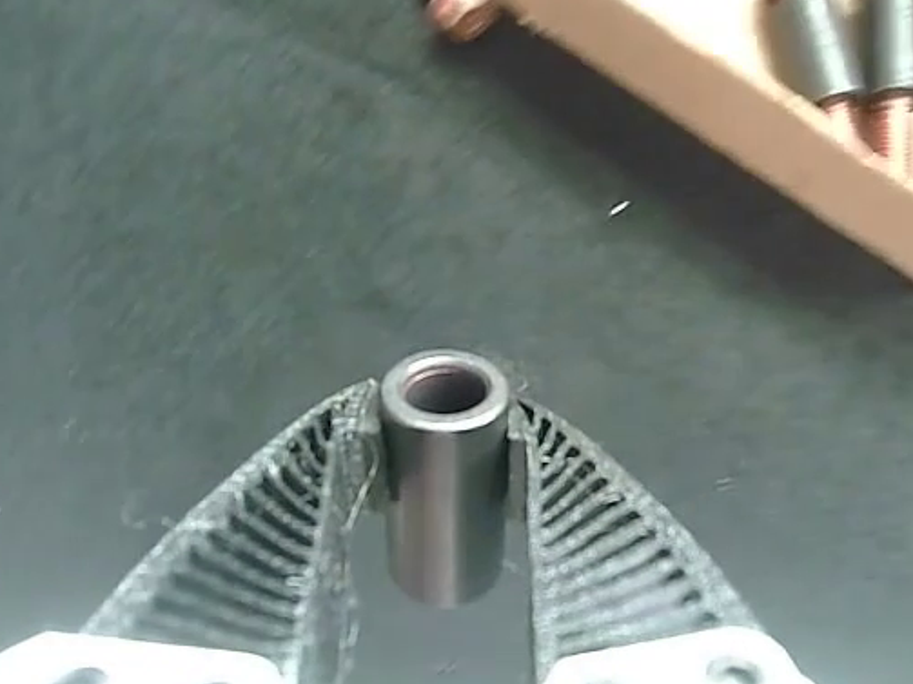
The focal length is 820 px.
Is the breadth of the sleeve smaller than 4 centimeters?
yes
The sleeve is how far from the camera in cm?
~12.1 centimeters
